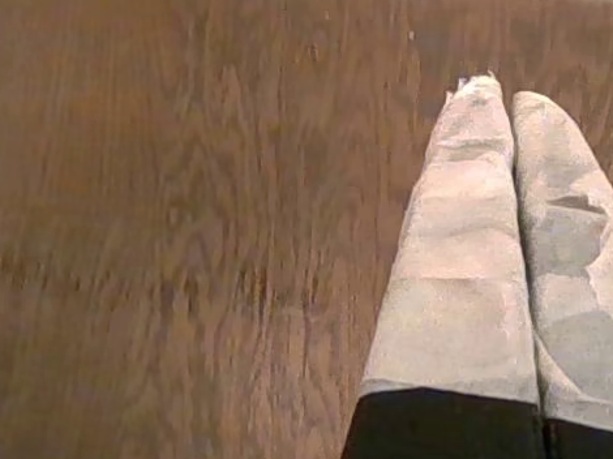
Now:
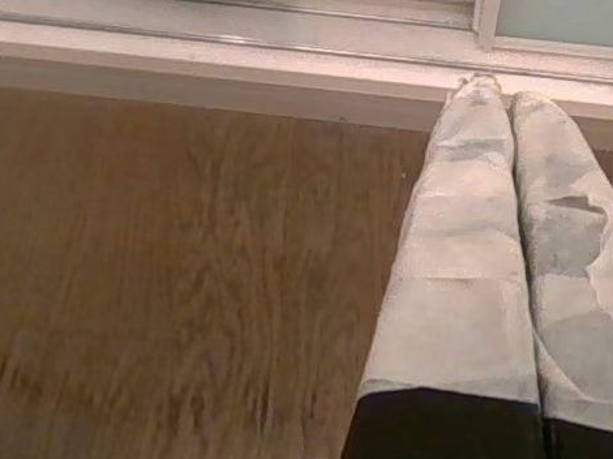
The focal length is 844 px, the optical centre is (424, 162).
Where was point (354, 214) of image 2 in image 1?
[355, 80]
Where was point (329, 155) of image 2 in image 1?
[327, 12]
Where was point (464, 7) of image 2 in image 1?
out of view
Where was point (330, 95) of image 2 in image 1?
out of view
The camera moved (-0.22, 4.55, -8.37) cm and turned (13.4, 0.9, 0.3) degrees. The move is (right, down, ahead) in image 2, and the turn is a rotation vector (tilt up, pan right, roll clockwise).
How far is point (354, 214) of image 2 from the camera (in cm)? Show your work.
In image 1: (355, 80)
Lens distortion: small
Without the rotation = (355, 80) rotated by (-13.4, -0.9, -0.3) degrees = (341, 279)
Disparity in y = 279 - 214 = 65 px
Pixels from centre = 279 - 162 = 117 px
Depth = (focal length · move down - pixels from centre · move ahead) / disparity = (844 · 4.55 - 117 · (-8.37)) / 65 = (3840.2 - (-979.29)) / 65 = 4819.49 / 65 = 74.1 cm
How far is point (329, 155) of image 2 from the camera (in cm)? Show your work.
In image 1: (327, 12)
Lens distortion: small
Without the rotation = (327, 12) rotated by (-13.4, -0.9, -0.3) degrees = (315, 211)
Disparity in y = 211 - 155 = 56 px
Pixels from centre = 211 - 162 = 49 px
Depth = (focal length · move down - pixels from centre · move ahead) / disparity = (844 · 4.55 - 49 · (-8.37)) / 56 = (3840.2 - (-410.13)) / 56 = 4250.33 / 56 = 75.9 cm
